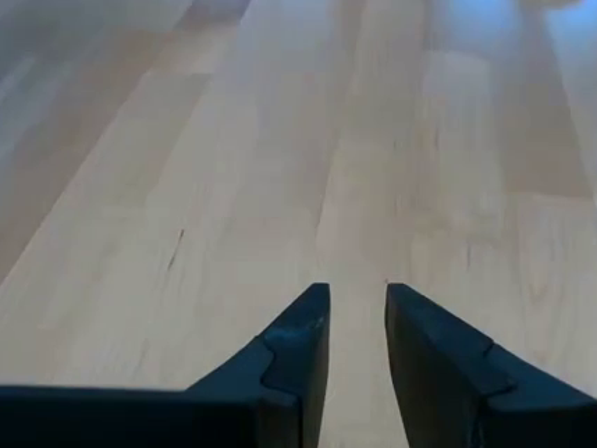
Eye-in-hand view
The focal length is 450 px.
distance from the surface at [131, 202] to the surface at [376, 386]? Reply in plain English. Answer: Just about 0.153 m.
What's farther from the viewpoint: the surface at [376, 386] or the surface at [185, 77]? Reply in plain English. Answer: The surface at [185, 77], it's more distant.
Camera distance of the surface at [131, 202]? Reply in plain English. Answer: It's about 0.239 m away.
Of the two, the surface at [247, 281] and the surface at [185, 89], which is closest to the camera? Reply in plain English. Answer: the surface at [247, 281]
